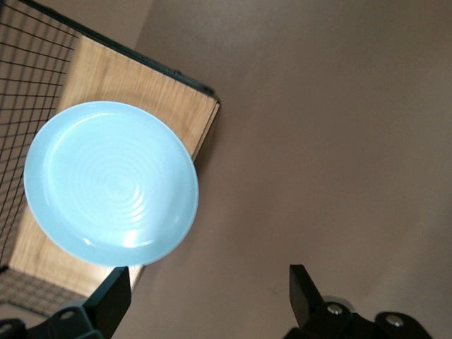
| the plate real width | 17.7 centimetres |
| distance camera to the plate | 29.3 centimetres |
